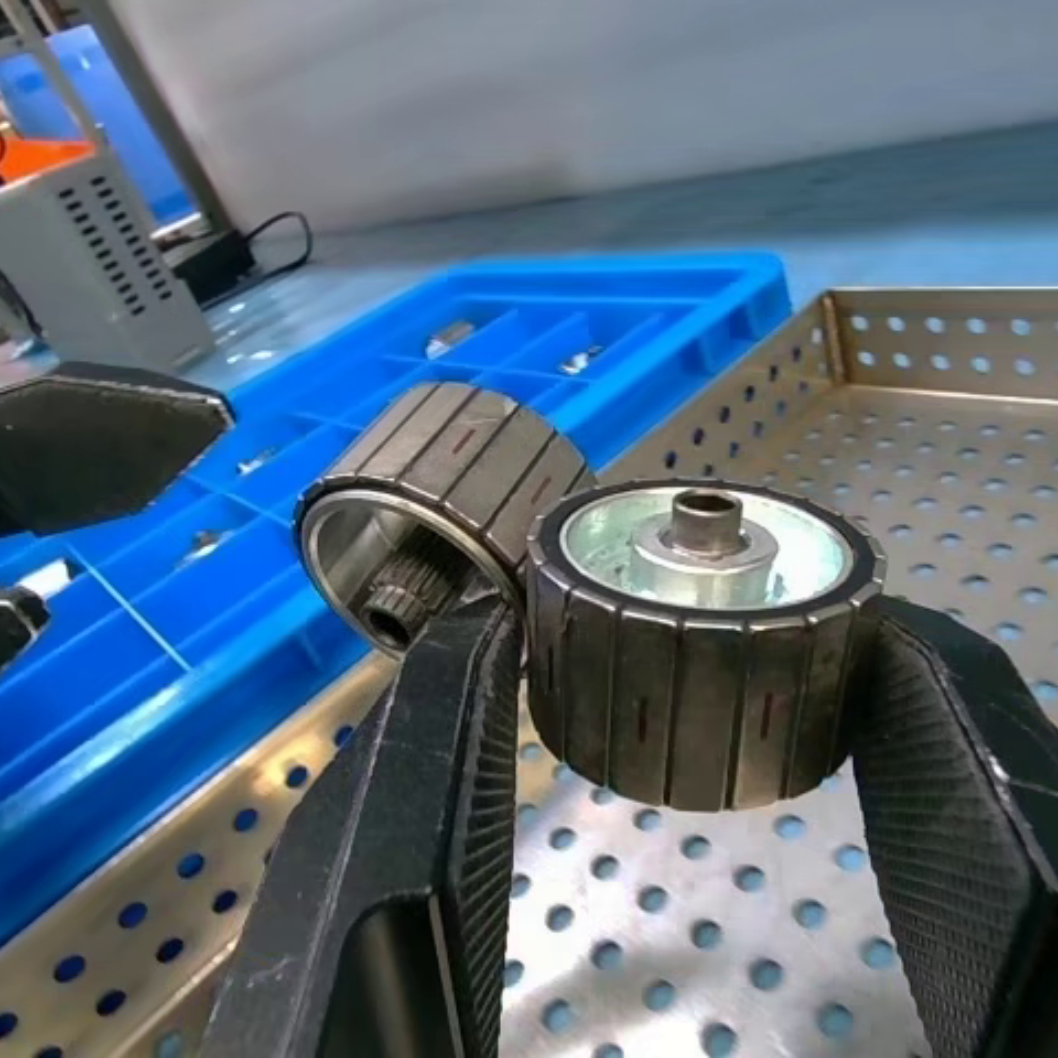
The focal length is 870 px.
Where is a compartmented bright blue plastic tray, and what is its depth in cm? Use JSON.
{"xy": [42, 783], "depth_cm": 18.7}
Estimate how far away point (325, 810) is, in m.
0.064
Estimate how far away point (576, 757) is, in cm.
8.9
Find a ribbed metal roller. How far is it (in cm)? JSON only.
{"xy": [704, 622], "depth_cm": 7.7}
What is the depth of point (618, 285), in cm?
38.1
